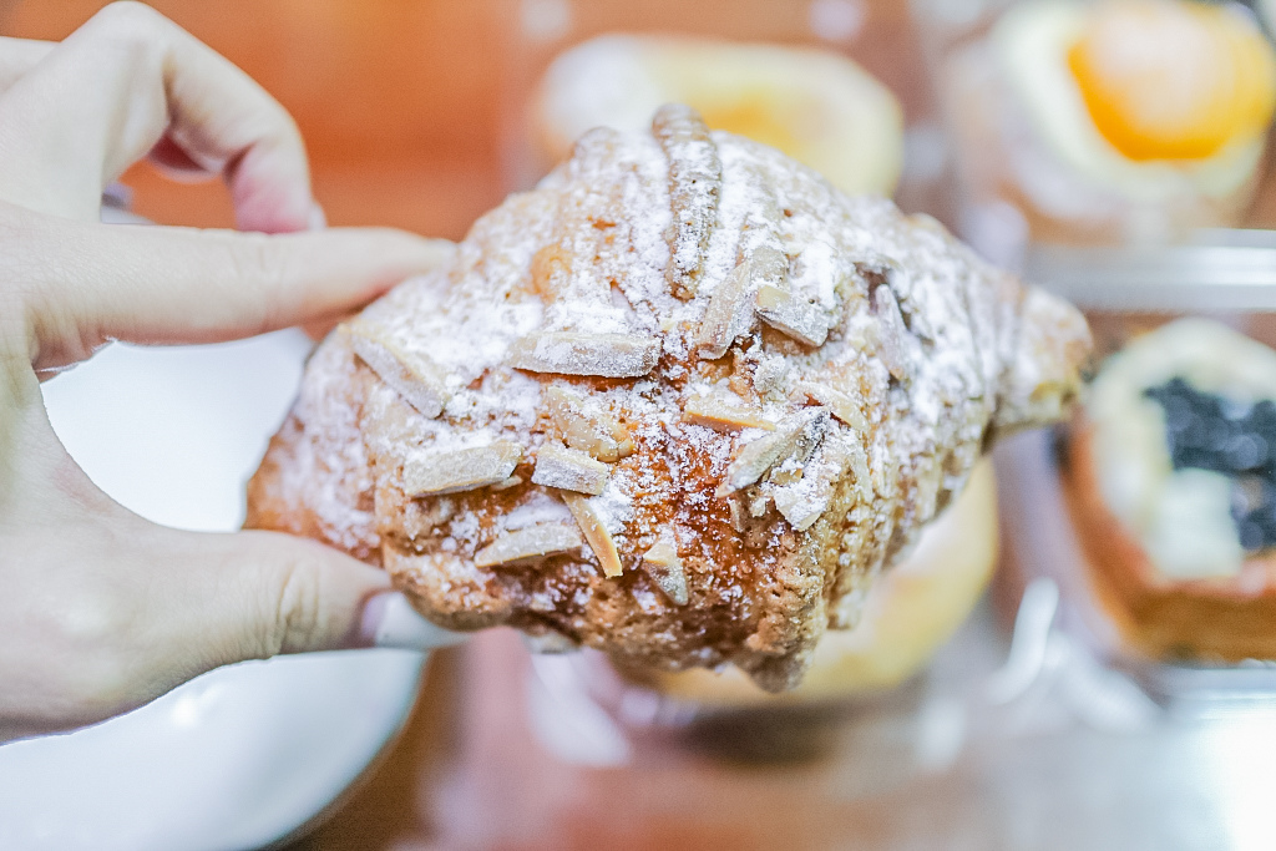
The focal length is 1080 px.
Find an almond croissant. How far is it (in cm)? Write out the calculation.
Location: (663, 406)
Endpoints: (249, 489), (1084, 329)
Size in the image = √((1084 - 249)² + (489 - 329)²) = 850 px
Physical size ≈ 12.1 cm
Depth = focal length × physical size / size in the image = 1080 × 12.1 / 850 = 15.4 cm
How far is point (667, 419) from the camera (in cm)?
14.8
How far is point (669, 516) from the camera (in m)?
0.149
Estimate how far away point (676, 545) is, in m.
0.149
